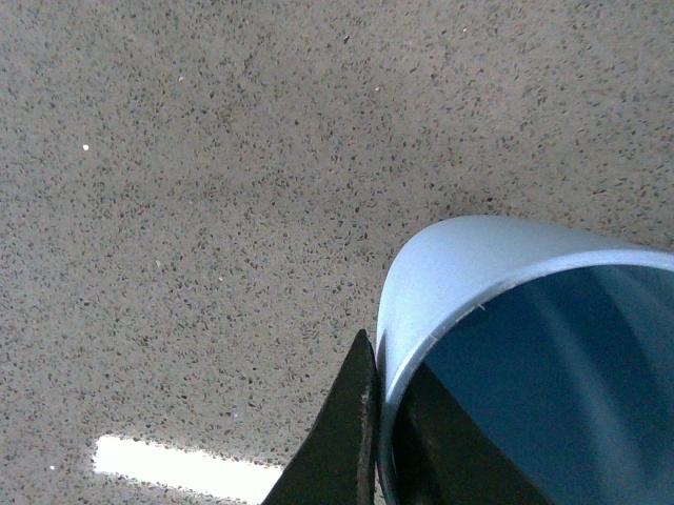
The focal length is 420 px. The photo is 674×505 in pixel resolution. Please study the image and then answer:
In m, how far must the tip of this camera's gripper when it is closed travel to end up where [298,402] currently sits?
0.132

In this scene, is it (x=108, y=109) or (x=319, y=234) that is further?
(x=108, y=109)

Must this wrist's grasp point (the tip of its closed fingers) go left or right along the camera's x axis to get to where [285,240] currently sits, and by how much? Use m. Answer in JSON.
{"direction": "left", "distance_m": 0.036}

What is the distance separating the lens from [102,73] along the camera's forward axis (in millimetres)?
250

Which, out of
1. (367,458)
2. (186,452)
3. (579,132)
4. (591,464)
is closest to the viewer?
(367,458)

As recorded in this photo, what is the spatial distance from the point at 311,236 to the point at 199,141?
85 mm

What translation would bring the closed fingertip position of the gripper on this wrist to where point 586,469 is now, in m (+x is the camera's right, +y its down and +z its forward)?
(0.061, 0.038, 0.015)

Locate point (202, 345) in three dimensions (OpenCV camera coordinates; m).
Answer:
(-0.073, 0.048, 0.229)

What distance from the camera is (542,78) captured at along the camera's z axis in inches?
8.14

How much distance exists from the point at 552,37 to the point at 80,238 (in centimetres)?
27.8

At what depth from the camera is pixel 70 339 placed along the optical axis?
24.3cm

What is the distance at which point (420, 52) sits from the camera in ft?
0.714

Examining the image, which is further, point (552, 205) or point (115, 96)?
point (115, 96)

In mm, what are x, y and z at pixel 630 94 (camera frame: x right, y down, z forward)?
(141, -79, 199)

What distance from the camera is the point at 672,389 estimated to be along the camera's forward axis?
109 millimetres

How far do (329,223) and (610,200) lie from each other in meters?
0.136

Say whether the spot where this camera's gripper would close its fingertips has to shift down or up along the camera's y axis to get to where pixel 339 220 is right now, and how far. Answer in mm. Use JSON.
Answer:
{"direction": "up", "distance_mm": 41}

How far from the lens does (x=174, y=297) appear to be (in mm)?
233

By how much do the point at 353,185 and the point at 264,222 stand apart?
5.1cm

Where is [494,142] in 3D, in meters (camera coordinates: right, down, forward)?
(0.079, -0.058, 0.209)

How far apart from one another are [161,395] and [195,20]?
214 mm

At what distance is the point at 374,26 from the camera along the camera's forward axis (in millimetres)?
223

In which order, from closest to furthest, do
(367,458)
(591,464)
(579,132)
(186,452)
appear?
(367,458) < (591,464) < (579,132) < (186,452)

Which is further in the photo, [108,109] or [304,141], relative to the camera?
[108,109]

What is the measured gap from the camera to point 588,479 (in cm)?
11.4

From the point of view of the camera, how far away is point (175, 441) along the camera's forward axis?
230mm

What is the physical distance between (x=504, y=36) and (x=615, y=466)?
19.6cm
